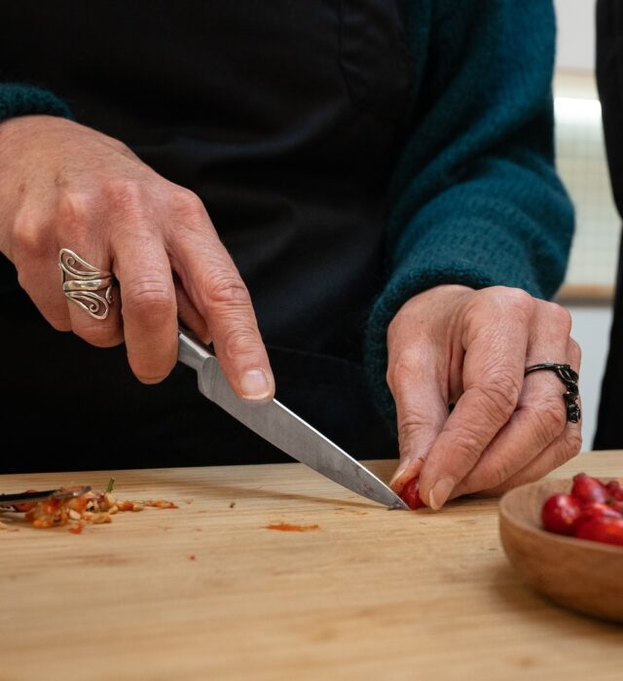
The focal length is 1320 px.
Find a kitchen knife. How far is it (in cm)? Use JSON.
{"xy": [283, 428], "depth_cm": 56.2}
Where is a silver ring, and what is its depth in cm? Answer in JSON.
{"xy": [86, 284], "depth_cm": 52.5}
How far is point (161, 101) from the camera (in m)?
0.68
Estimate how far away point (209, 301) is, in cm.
53.0
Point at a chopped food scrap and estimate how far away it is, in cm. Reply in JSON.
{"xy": [290, 527], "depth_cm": 50.9}
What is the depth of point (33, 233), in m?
0.53
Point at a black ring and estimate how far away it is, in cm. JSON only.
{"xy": [568, 384], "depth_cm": 57.1}
